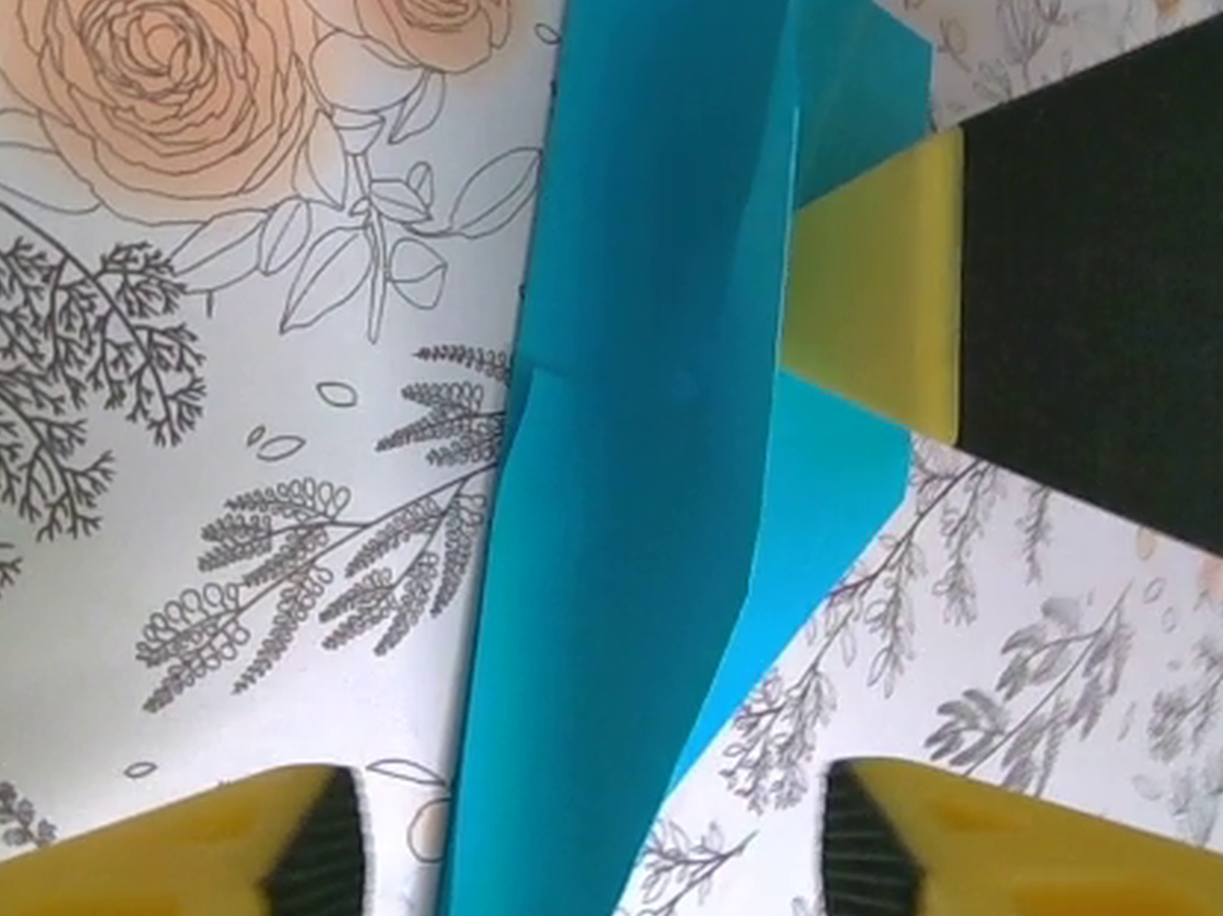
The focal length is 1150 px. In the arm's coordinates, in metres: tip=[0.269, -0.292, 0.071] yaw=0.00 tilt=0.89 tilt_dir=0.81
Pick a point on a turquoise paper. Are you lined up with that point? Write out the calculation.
Turquoise paper: at (667, 402)
Where the gripper would land if lowered vertically: (281, 735)
Offset right in the image ≈ 0.054 m
Offset up in the image ≈ 0.043 m
Image right, in the arm's axes = (cos(yaw), sin(yaw)) = (cos(0.00), sin(0.00)) = (1.000, 0.000)
Image up, in the arm's axes = (-sin(yaw), cos(yaw)) = (0.000, 1.000)
Move = offset right × image right + offset up × image up = 0.054 × (1.000, 0.000) + 0.043 × (0.000, 1.000) = (0.054, 0.043) m
Target = tip + move = (0.269, -0.292) + (0.054, 0.043) = (0.323, -0.249) m
Distance to move = √(0.054² + 0.043²) = 0.069 m
Lined up (within 0.02 m)? 0.069 ≥ 0.02, so no
